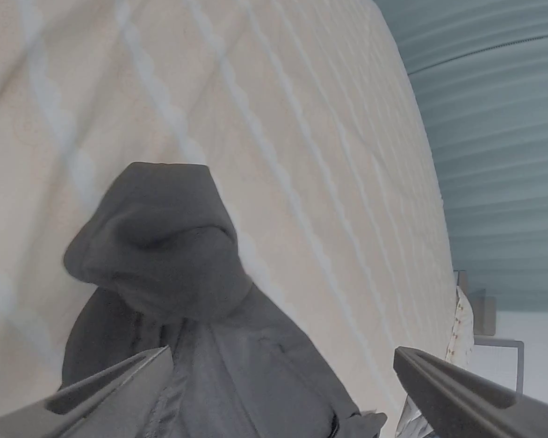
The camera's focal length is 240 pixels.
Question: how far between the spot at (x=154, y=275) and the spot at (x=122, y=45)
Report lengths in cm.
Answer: 16.5 cm.

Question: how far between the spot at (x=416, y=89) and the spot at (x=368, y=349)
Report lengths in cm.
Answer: 127.4 cm.

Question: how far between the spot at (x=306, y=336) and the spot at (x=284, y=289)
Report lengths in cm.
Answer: 5.7 cm.

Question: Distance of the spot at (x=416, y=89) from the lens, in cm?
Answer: 105.0 cm.

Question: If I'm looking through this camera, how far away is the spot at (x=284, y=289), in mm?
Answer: 226 mm.

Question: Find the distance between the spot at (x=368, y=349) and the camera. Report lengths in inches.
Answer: 13.1 in.

